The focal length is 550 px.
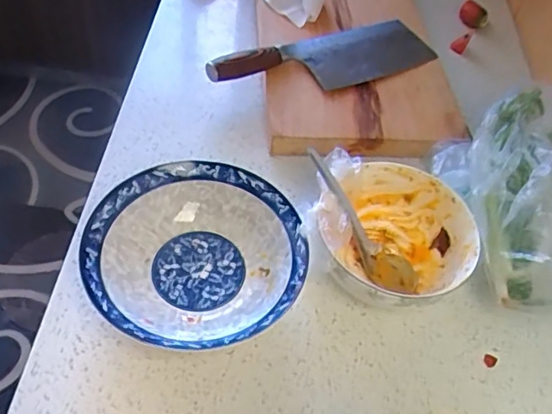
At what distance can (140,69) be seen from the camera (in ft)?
2.427

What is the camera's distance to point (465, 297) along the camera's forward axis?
1.848 feet

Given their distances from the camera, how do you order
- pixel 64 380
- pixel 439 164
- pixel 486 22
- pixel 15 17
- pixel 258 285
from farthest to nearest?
pixel 15 17, pixel 486 22, pixel 439 164, pixel 258 285, pixel 64 380

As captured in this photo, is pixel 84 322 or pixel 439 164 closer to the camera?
pixel 84 322

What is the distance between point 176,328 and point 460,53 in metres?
0.611

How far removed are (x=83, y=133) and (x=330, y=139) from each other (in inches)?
49.09

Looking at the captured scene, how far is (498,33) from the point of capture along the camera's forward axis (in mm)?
863

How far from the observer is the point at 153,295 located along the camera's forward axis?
0.517m

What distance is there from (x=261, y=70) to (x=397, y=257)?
11.50 inches

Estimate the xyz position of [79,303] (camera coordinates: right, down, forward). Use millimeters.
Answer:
(-183, 90, 512)

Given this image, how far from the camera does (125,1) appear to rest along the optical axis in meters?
1.409

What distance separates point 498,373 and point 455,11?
621mm

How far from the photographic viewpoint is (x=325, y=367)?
19.78 inches

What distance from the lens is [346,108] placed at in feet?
2.224

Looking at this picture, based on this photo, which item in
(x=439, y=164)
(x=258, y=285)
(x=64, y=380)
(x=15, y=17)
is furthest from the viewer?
(x=15, y=17)

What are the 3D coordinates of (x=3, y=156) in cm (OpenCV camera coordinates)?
(-78.8, -14.5, 159.0)

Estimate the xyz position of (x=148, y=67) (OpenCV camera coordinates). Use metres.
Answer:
(-0.171, -0.188, 0.740)

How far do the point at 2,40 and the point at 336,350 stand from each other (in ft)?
5.341

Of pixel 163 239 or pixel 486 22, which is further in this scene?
pixel 486 22

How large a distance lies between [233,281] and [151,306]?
8.1cm

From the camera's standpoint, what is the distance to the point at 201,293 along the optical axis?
20.58 inches

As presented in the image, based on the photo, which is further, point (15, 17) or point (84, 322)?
point (15, 17)

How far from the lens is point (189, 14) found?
0.834 m
